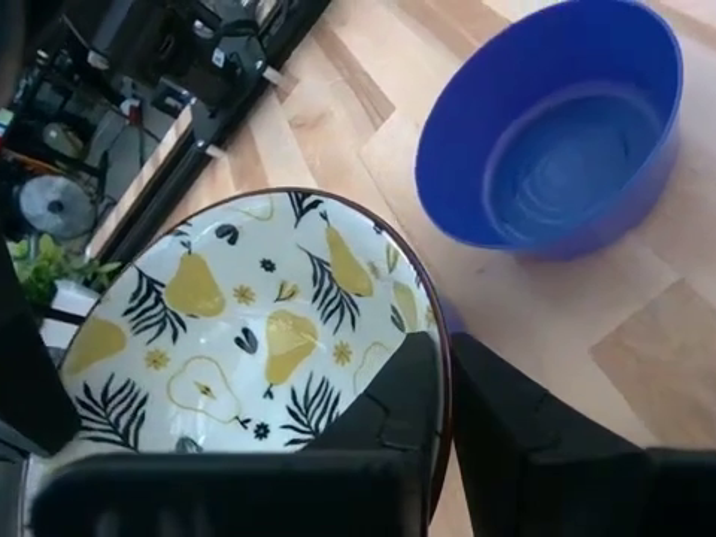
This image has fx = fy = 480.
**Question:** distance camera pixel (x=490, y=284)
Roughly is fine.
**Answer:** Estimated at 10 in.

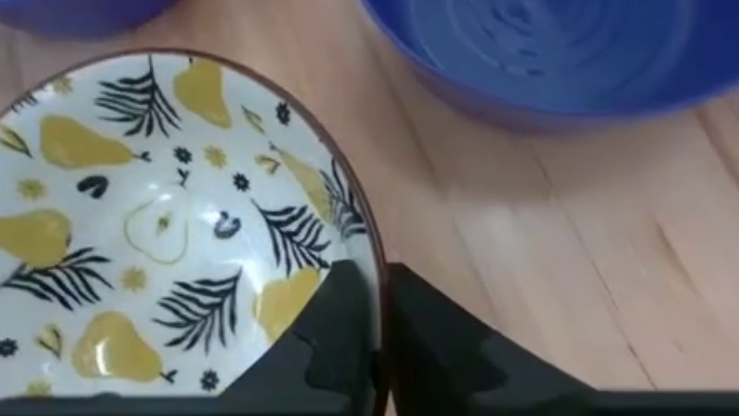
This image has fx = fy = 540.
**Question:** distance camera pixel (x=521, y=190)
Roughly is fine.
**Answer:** Estimated at 6 in.

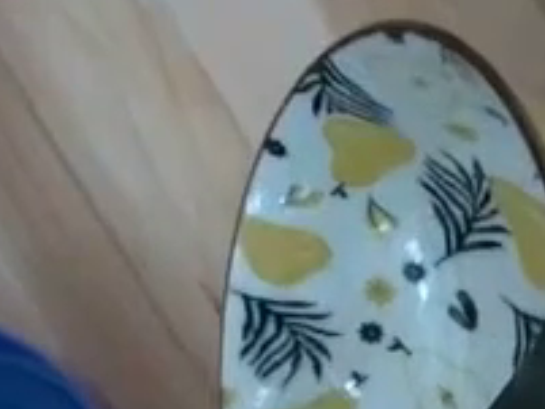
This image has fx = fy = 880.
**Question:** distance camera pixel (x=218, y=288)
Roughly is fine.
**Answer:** Estimated at 12 in.

